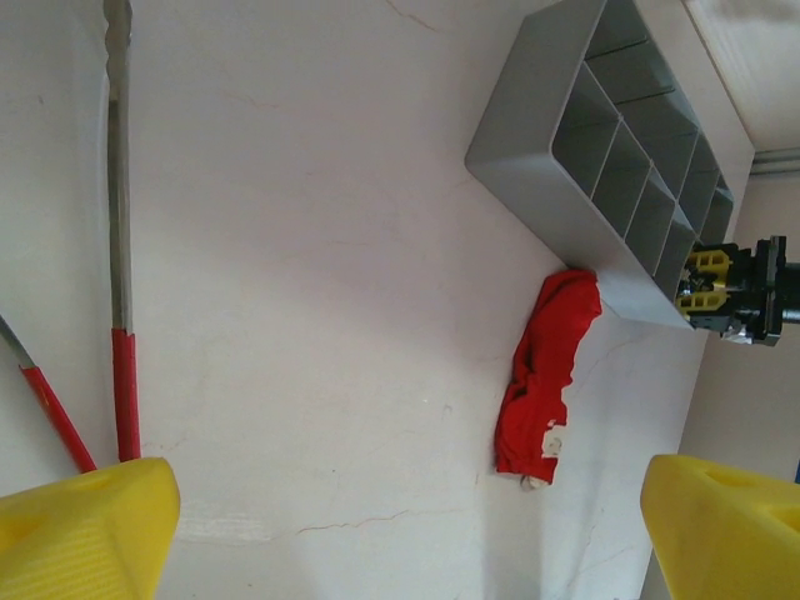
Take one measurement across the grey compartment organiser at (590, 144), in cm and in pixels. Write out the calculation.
True span ≈ 18.0 cm
Edge pixels: (541, 239), (682, 94)
Span in pixels = √((682 − 541)² + (239 − 94)²) = 202 px
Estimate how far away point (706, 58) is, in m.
0.631
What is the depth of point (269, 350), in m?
0.295
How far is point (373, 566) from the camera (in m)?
0.364
